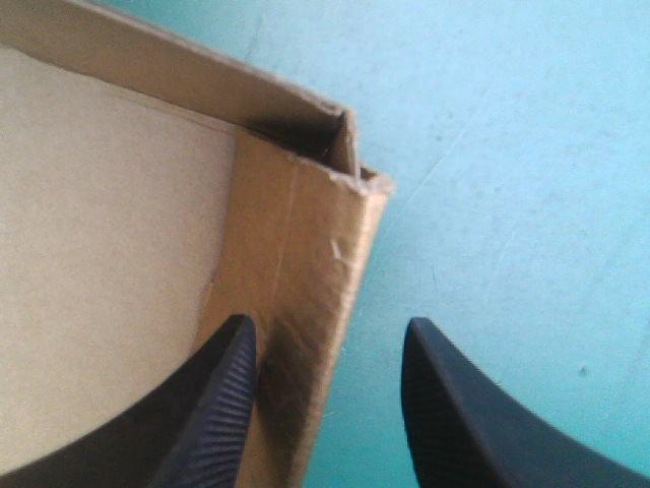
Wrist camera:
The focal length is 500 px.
Prompt: i need the depth for point column 644, row 347
Roughly is fine.
Response: About 8 in.

Prompt: Estimate the distance between the camera and point column 507, row 139. Roughly is fine.
Response: About 7 in.

Prompt: Please give distance of point column 644, row 347 from point column 540, row 36. Roughly is fine.
Response: About 5 in.

